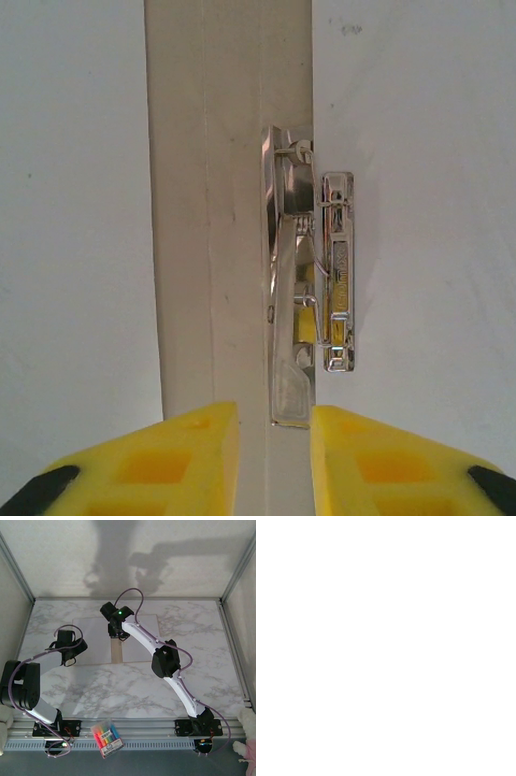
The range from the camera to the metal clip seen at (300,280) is 15.0 cm.
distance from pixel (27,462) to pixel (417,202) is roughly 17.8 cm
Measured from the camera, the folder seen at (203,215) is 15.1 cm away.
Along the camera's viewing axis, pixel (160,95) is 14.8 cm out.
